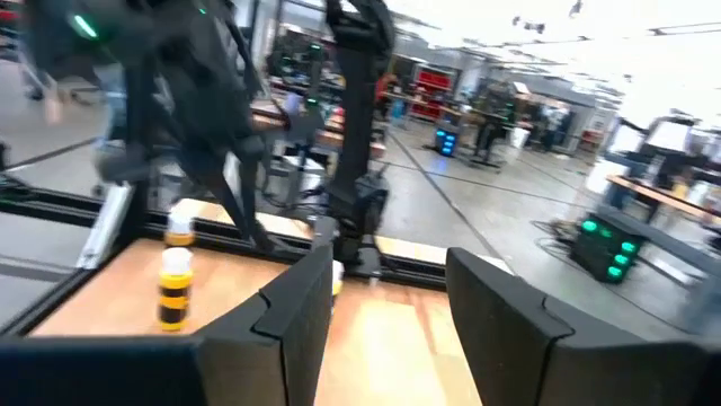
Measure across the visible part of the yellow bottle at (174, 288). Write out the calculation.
Real span: about 3.2 cm
Endpoints: (161, 288), (190, 289)
Apparent span = sqrt((190 - 161)^2 + (289 - 288)^2) = 29 px
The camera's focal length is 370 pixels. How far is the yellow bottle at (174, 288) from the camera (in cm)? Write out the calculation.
Depth = focal length * real span / apparent span = 370 * 3.2 / 29 = 40.8 cm
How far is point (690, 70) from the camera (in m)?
3.800
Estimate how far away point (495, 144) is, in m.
5.716
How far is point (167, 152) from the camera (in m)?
0.303
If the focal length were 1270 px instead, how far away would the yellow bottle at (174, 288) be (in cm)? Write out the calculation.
Depth = focal length * real span / apparent span = 1270 * 3.2 / 29 = 140.1 cm
